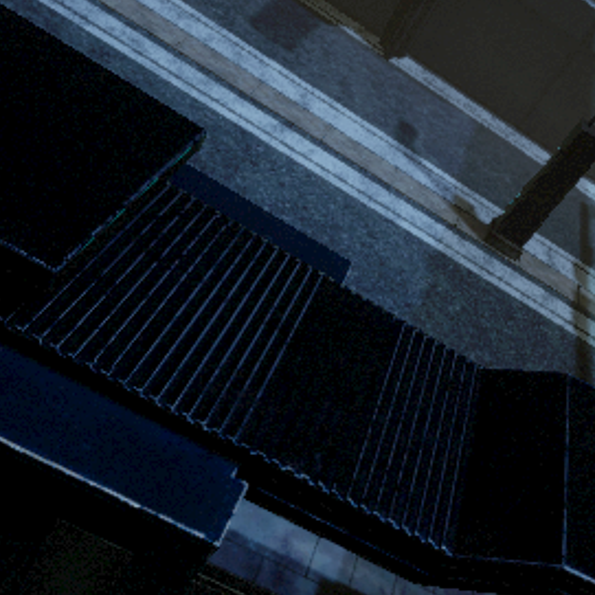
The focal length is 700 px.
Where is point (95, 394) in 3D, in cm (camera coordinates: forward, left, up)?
(272, 68, -34)

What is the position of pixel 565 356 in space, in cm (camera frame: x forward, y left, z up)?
(1006, -405, -91)

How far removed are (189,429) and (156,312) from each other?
505mm

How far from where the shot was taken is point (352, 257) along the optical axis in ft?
31.1

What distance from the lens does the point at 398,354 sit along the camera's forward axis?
11.0ft

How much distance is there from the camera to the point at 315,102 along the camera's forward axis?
11.7 meters

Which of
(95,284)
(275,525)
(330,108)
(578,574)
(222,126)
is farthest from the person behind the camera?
(330,108)

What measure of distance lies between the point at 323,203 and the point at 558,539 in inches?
305

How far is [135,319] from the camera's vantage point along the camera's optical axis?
2.88 meters

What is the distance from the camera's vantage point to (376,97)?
1283 cm

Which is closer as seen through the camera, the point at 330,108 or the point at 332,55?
the point at 330,108

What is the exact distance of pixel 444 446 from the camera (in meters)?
3.07

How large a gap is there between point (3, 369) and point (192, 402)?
0.62m

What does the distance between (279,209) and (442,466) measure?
269 inches

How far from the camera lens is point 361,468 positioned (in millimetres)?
2824

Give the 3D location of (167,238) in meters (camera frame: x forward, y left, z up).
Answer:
(3.23, 0.52, 0.26)

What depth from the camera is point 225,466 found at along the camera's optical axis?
2.72 metres

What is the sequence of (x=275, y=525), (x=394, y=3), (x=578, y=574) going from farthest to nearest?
(x=394, y=3) → (x=275, y=525) → (x=578, y=574)

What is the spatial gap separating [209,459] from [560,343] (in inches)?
342

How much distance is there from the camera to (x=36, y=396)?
2.64 metres

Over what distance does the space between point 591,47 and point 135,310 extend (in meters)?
13.1

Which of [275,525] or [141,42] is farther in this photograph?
[141,42]

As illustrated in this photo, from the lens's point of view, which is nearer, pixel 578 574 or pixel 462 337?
pixel 578 574
